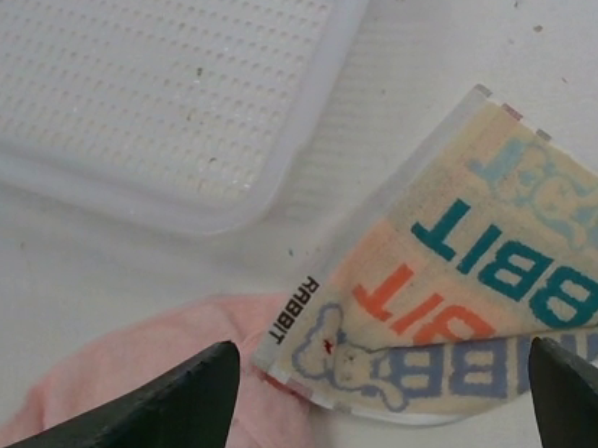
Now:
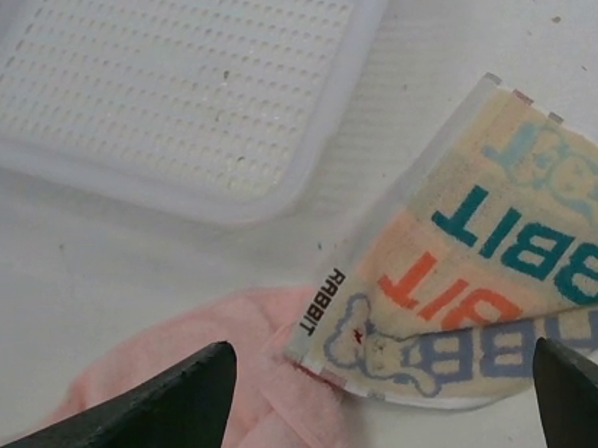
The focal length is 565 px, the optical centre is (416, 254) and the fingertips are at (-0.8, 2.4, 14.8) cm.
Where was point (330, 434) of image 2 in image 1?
[295, 447]
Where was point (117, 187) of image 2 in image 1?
[78, 192]
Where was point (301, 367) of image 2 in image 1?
[267, 377]
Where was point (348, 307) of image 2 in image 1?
[320, 316]
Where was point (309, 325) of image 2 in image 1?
[279, 334]
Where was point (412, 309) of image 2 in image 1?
[385, 322]
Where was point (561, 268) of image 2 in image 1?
[537, 289]
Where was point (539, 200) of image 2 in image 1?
[521, 218]
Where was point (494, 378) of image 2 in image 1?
[463, 396]
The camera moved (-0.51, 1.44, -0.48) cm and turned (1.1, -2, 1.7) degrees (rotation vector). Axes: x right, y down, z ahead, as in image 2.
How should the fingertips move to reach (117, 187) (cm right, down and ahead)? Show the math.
Same point in image 1: (78, 192)
Lens distortion: small
Without the rotation = (78, 192) rotated by (-1.1, 2, -1.7) degrees = (103, 214)
Parallax in y = 214 - 187 = 27 px
Pixels from centre = 214 - 254 = -40 px
Depth = (focal length * move down - pixels from centre * move ahead) / parallax = (565 * 1.44 - (-40) * (-0.48)) / 27 = (813.6 - 19.2) / 27 = 794.4 / 27 = 29.4 cm
Right of the camera = (x - centre x) * depth / focal length = (117 - 416) * 29.4 / 565 = -15.6 cm
Down from the camera = (y - centre y) * depth / focal length = (187 - 254) * 29.4 / 565 = -3.5 cm
Offset = (right, down, depth) - fingertips = (-15.6, -3.5, 29.4) - (-0.8, 2.4, 14.8) = (-14.8, -5.9, 14.6) cm
Would closing now pinch that exact spot? no
